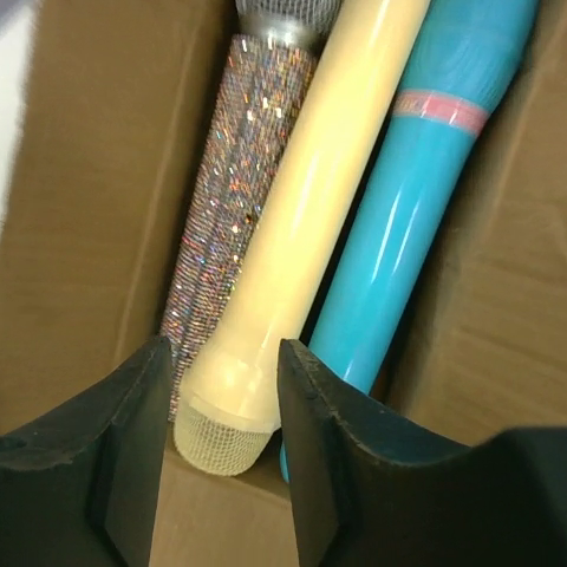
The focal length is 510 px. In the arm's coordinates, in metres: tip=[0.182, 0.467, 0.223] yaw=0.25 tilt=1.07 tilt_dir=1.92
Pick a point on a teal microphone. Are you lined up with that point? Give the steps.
Teal microphone: pixel (409, 200)
Spot straight below the gripper: (252, 356)
Offset right in the image: about 0.064 m
Offset up in the image: about 0.059 m
Image right, in the arm's axes = (cos(yaw), sin(yaw)) = (cos(0.25), sin(0.25)) = (0.969, 0.247)
Image up, in the arm's axes = (-sin(yaw), cos(yaw)) = (-0.247, 0.969)
Move = offset right * image right + offset up * image up = 0.064 * (0.969, 0.247) + 0.059 * (-0.247, 0.969) = (0.047, 0.073) m
Target = tip + move = (0.182, 0.467) + (0.047, 0.073) = (0.229, 0.540) m
Distance to move = sqrt(0.047^2 + 0.073^2) = 0.087 m
Lined up (within 0.02 m)? 0.087 >= 0.02, so no
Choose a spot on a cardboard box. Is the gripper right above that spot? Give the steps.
Cardboard box: pixel (549, 236)
Spot straight below the gripper: (252, 356)
Offset right in the image: about 0.104 m
Offset up in the image: about 0.036 m
Image right, in the arm's axes = (cos(yaw), sin(yaw)) = (cos(0.25), sin(0.25)) = (0.969, 0.247)
Image up, in the arm's axes = (-sin(yaw), cos(yaw)) = (-0.247, 0.969)
Move = offset right * image right + offset up * image up = 0.104 * (0.969, 0.247) + 0.036 * (-0.247, 0.969) = (0.092, 0.061) m
Target = tip + move = (0.182, 0.467) + (0.092, 0.061) = (0.274, 0.528) m
Distance to move = sqrt(0.092^2 + 0.061^2) = 0.110 m
Lined up (within 0.02 m)? 0.110 >= 0.02, so no
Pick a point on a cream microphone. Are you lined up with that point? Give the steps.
Cream microphone: pixel (302, 213)
Spot straight below the gripper: (252, 356)
Offset right in the image: about 0.023 m
Offset up in the image: about 0.057 m
Image right, in the arm's axes = (cos(yaw), sin(yaw)) = (cos(0.25), sin(0.25)) = (0.969, 0.247)
Image up, in the arm's axes = (-sin(yaw), cos(yaw)) = (-0.247, 0.969)
Move = offset right * image right + offset up * image up = 0.023 * (0.969, 0.247) + 0.057 * (-0.247, 0.969) = (0.008, 0.061) m
Target = tip + move = (0.182, 0.467) + (0.008, 0.061) = (0.190, 0.528) m
Distance to move = sqrt(0.008^2 + 0.061^2) = 0.062 m
Lined up (within 0.02 m)? 0.062 >= 0.02, so no
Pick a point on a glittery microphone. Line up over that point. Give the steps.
Glittery microphone: pixel (238, 177)
Spot straight below the gripper: (252, 356)
Offset right in the image: about -0.006 m
Offset up in the image: about 0.079 m
Image right, in the arm's axes = (cos(yaw), sin(yaw)) = (cos(0.25), sin(0.25)) = (0.969, 0.247)
Image up, in the arm's axes = (-sin(yaw), cos(yaw)) = (-0.247, 0.969)
Move = offset right * image right + offset up * image up = -0.006 * (0.969, 0.247) + 0.079 * (-0.247, 0.969) = (-0.025, 0.075) m
Target = tip + move = (0.182, 0.467) + (-0.025, 0.075) = (0.157, 0.542) m
Distance to move = sqrt((-0.025)^2 + 0.075^2) = 0.079 m
Lined up to begin with (within 0.02 m)? 0.079 >= 0.02, so no
